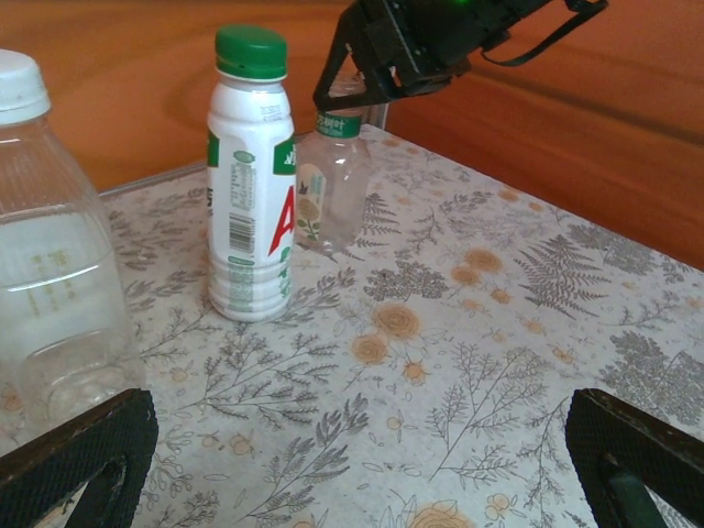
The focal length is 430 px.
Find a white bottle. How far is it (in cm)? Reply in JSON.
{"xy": [251, 187], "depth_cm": 26.5}
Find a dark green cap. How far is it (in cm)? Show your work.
Position in the image: (251, 50)
Endpoints: (216, 52), (287, 52)
Apparent size = 287 - 216 = 71 px
Physical size ≈ 3.9 cm
Depth = focal length × physical size / apparent size = 430 × 3.9 / 71 = 23.6 cm
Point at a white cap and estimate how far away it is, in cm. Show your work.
Position in the image: (17, 83)
Endpoints: (25, 55), (25, 121)
Apparent size = 121 - 55 = 66 px
Physical size ≈ 2.4 cm
Depth = focal length × physical size / apparent size = 430 × 2.4 / 66 = 15.6 cm
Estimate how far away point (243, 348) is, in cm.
32.0
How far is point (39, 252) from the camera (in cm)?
18.0
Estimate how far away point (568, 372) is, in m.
0.345
